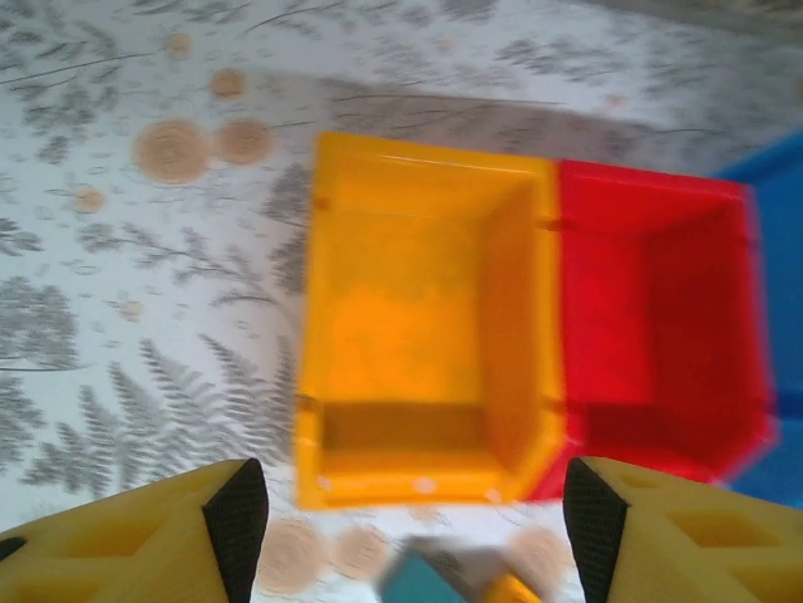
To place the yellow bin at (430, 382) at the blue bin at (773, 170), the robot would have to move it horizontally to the right in the image.
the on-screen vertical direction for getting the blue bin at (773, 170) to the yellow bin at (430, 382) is down
